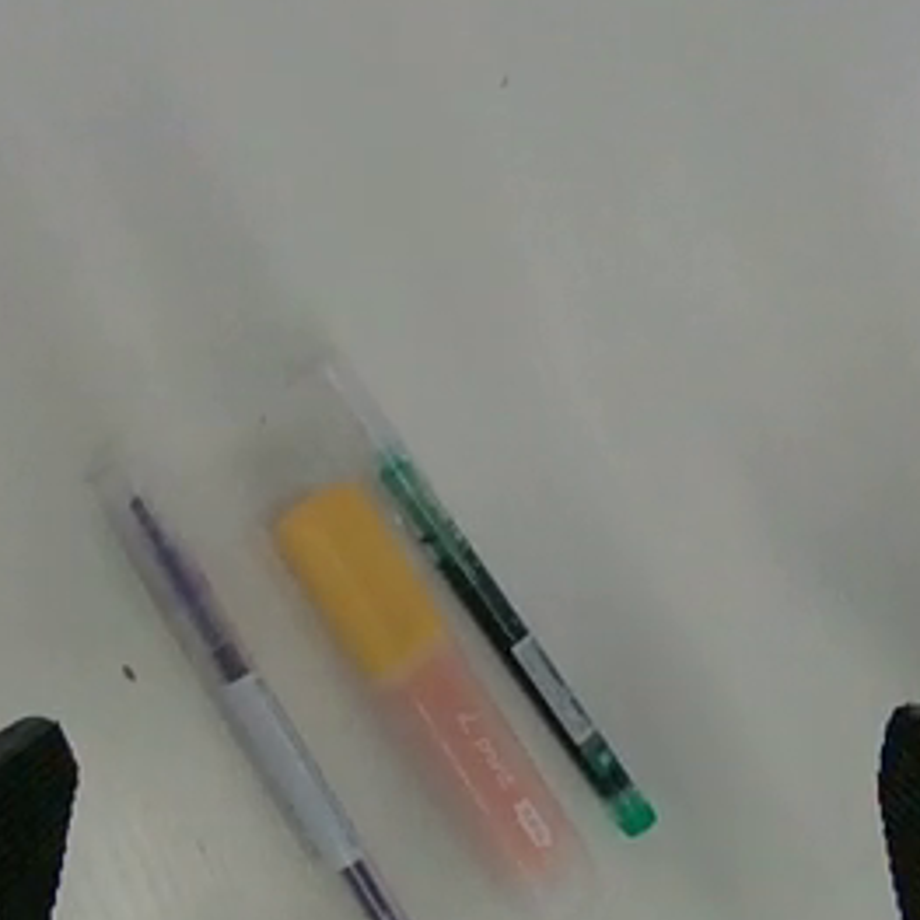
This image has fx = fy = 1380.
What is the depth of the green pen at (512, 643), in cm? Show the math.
Real size ≈ 13.6 cm
Edges: (333, 382), (642, 831)
Size in pixels = √((642 − 333)² + (831 − 382)²) = 545 px
Distance = focal length × real size ÷ size in pixels = 1380 × 13.6 ÷ 545 = 34.4 cm
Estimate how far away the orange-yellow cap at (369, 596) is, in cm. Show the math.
Real size ≈ 4.4 cm
Edges: (309, 498), (412, 664)
Size in pixels = √((412 − 309)² + (664 − 498)²) = 195 px
Distance = focal length × real size ÷ size in pixels = 1380 × 4.4 ÷ 195 = 31.1 cm
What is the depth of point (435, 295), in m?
0.353
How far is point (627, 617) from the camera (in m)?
0.364
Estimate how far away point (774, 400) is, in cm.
40.4
